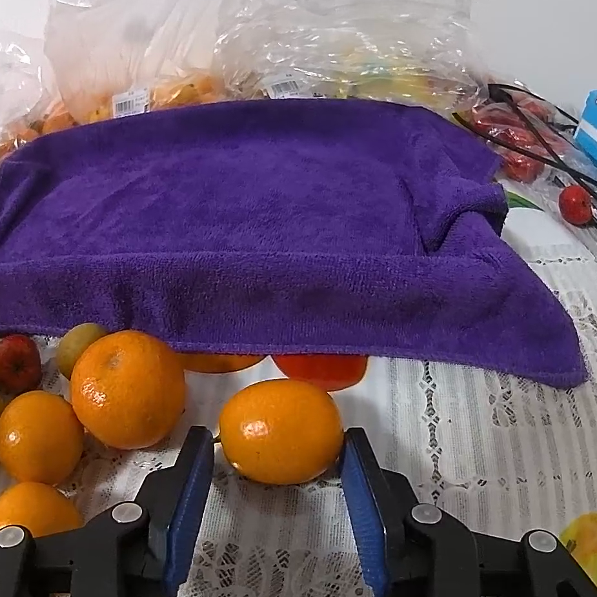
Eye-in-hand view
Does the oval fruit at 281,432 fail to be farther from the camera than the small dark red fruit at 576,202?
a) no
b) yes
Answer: b)
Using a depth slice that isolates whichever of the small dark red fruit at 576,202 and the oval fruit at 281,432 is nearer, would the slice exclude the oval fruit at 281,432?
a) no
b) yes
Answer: a)
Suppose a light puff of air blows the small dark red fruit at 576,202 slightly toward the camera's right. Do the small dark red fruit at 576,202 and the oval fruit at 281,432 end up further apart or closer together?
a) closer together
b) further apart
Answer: b)
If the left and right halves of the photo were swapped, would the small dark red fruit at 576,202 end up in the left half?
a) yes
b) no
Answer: a)
